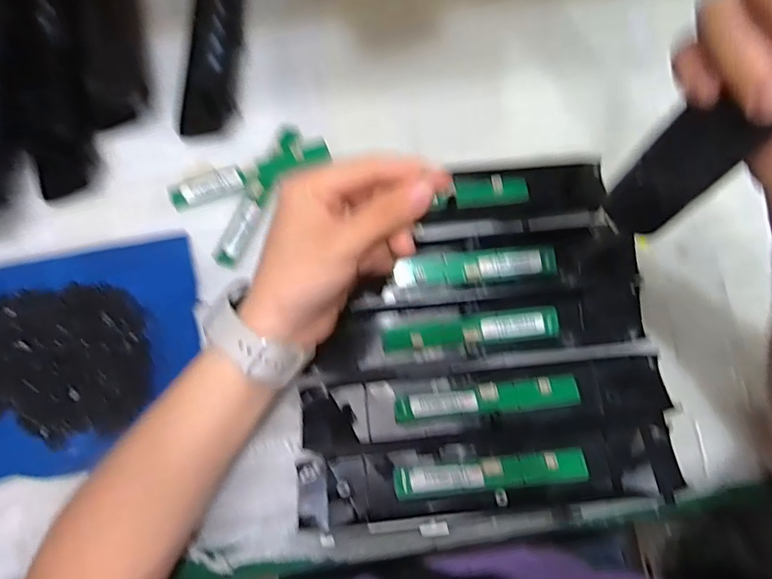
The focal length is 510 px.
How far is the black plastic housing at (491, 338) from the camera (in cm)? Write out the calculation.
Endpoints: (316, 354), (642, 318)
Real span ~ 25.9 cm
Span in pixels = sqrt((642 - 316)**2 + (354 - 318)**2) = 328 px
Depth = focal length * real span / span in pixels = 510 * 25.9 / 328 = 40.3 cm
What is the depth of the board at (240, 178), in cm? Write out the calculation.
Endpoints: (170, 201), (328, 149)
Real span ~ 14.3 cm
Span in pixels = sqrt((328 - 170)**2 + (201 - 149)**2) = 166 px
Depth = focal length * real span / span in pixels = 510 * 14.3 / 166 = 43.9 cm
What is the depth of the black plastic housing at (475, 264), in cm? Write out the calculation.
Endpoints: (360, 284), (635, 253)
Real span ~ 22.2 cm
Span in pixels = sqrt((635 - 360)**2 + (284 - 253)**2) = 277 px
Depth = focal length * real span / span in pixels = 510 * 22.2 / 277 = 40.9 cm
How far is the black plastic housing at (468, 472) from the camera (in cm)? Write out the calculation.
Endpoints: (299, 504), (678, 467)
Real span ~ 26.9 cm
Span in pixels = sqrt((678 - 299)**2 + (504 - 467)**2) = 381 px
Depth = focal length * real span / span in pixels = 510 * 26.9 / 381 = 36.0 cm
